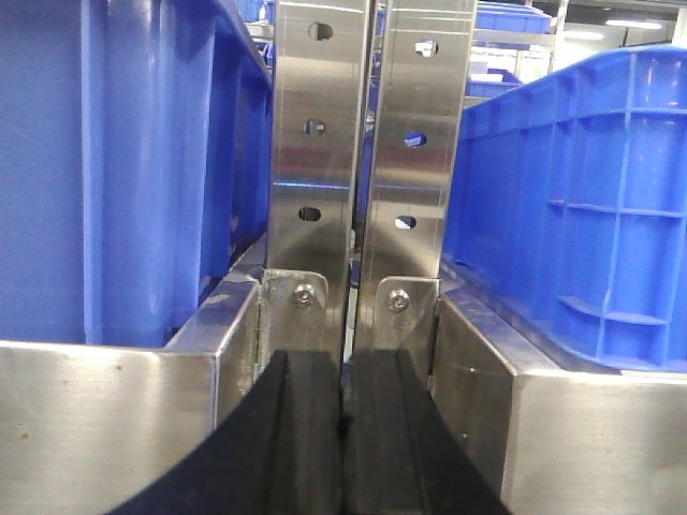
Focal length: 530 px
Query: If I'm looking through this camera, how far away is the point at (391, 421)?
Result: That's 8.5 cm.
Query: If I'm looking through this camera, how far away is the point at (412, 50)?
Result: That's 27.5 cm.
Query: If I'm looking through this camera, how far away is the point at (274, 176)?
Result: That's 31.1 cm.
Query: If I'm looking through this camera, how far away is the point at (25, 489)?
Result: That's 20.6 cm.
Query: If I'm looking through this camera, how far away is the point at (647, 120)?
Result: That's 25.6 cm.
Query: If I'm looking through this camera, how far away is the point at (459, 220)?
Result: That's 56.6 cm.
